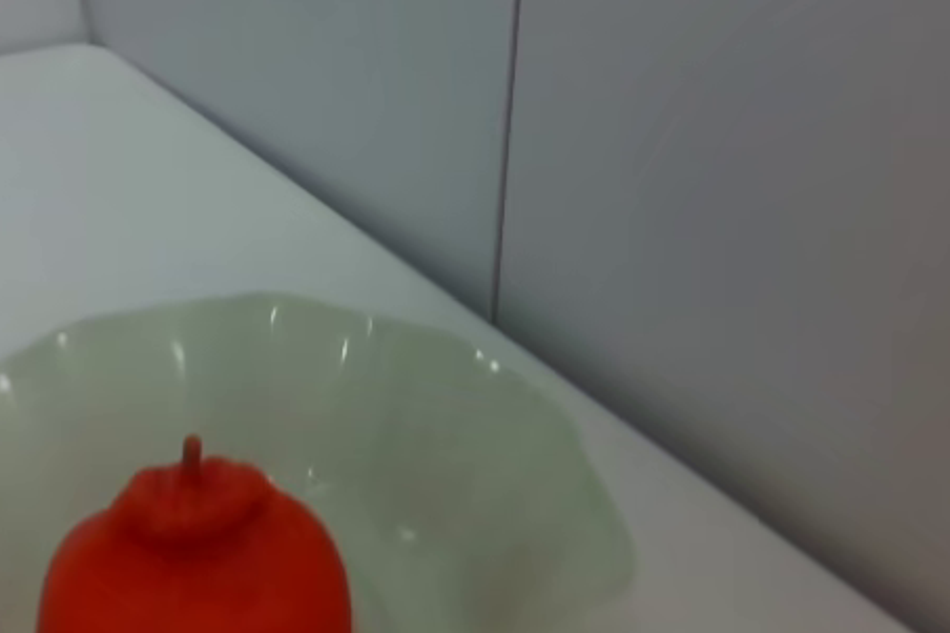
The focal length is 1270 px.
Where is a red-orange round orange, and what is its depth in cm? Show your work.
Location: (198, 591)
Edges: (49, 569), (343, 569)
Size in the image = 343 - 49 = 294 px
True size ~ 8.1 cm
Depth = focal length * true size / size in the image = 1270 * 8.1 / 294 = 35.0 cm
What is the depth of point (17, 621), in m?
0.381
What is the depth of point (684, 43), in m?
0.434
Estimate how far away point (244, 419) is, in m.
0.447
